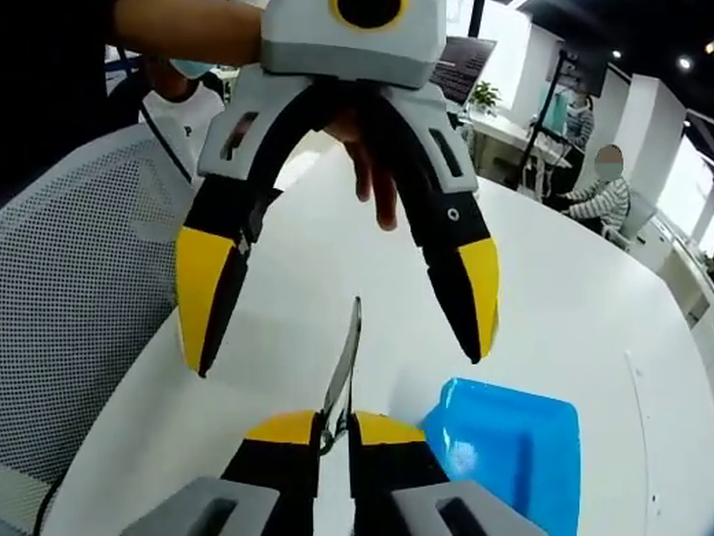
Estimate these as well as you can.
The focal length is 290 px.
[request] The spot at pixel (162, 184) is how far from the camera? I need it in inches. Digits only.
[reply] 8.7
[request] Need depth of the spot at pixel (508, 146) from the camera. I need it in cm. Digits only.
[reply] 216.5
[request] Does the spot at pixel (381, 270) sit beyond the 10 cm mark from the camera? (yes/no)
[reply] yes
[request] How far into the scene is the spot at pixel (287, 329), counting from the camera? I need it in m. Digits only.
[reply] 0.234
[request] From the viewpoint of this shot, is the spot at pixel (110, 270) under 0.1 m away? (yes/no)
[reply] no
